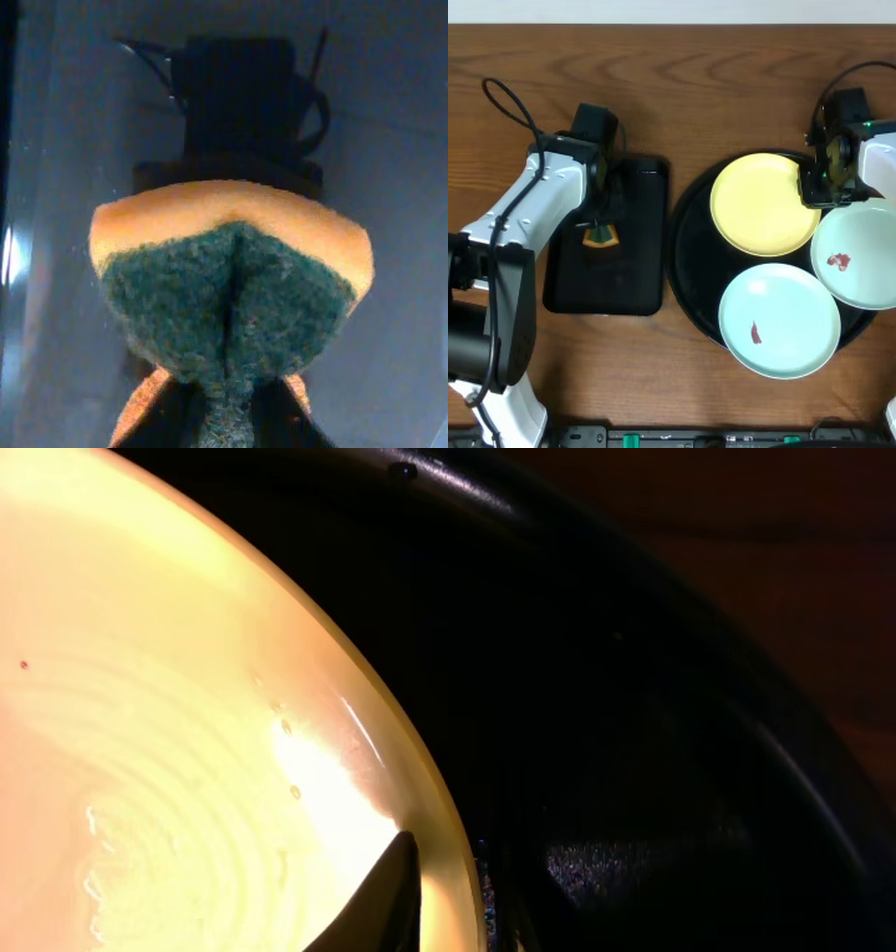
Input: Calculate the end-effector-frame translation, excluding approach, that aligns the gripper with the yellow plate at (183, 728). Answer in centimeters.
Output: 5.7 cm left; 2.4 cm up.
Input: How far does the hand have to reach forward to get level with the yellow plate at (183, 728) (centimeters)?
Output: 1.5 cm.
